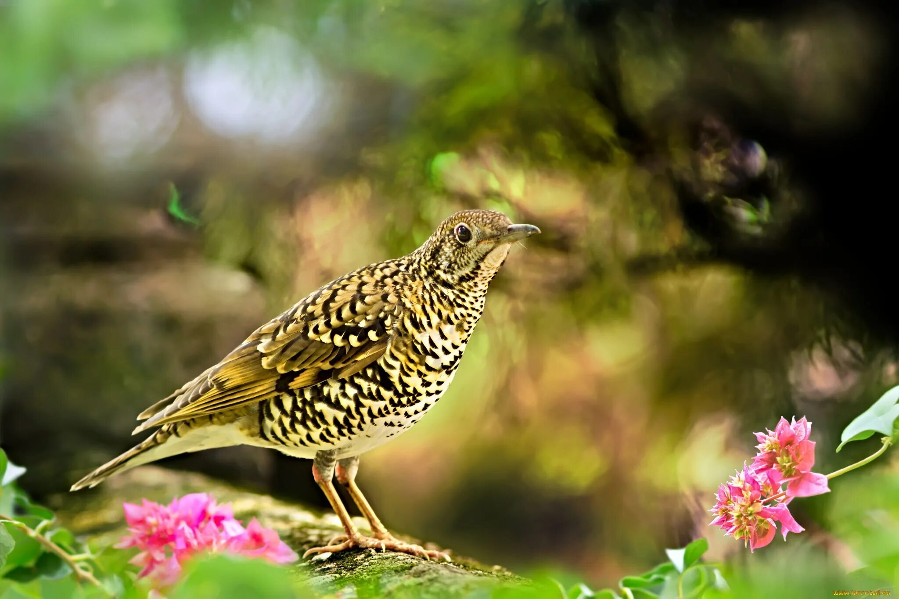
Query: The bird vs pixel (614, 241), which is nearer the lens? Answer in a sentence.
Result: Measured from the camera, the closer of the bird and pixel (614, 241) is the bird.
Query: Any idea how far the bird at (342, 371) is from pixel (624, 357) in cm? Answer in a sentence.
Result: The bird at (342, 371) and pixel (624, 357) are 23.0 centimeters apart.
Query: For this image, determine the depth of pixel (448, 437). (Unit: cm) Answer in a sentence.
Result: Seen from the camera, pixel (448, 437) lies at a depth of 71.3 centimeters.
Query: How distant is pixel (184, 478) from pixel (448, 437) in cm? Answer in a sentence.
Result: As the crow flies, pixel (448, 437) to pixel (184, 478) is 17.7 centimeters.
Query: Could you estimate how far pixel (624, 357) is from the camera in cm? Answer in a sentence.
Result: Measured from the camera, pixel (624, 357) is 71.7 centimeters away.
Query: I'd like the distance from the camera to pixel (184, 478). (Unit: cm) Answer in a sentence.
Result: The estimated depth of pixel (184, 478) from the camera is 75.0 centimeters.
